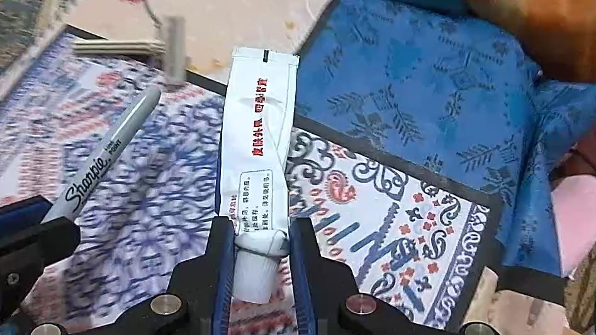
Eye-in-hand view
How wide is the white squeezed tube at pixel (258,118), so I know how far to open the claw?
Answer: approximately 22 mm
